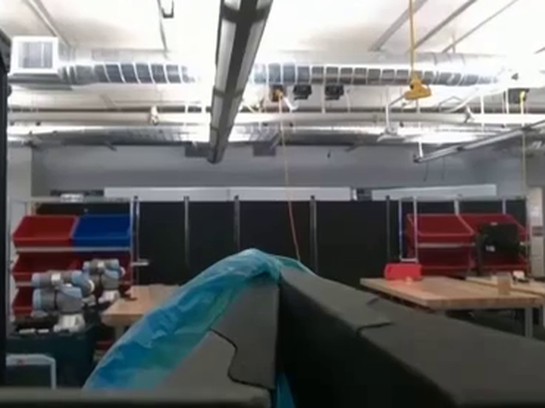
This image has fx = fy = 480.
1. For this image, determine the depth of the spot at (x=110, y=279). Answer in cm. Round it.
It's about 343 centimetres away.
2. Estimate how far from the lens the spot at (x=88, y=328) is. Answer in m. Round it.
Somewhere near 2.51 metres.
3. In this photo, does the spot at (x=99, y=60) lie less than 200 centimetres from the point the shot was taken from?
Nope.
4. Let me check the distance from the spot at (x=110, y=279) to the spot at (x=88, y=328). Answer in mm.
Approximately 947 millimetres.
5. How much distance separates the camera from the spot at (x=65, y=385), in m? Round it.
Close to 2.46 metres.
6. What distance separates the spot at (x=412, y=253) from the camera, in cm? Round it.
About 490 centimetres.
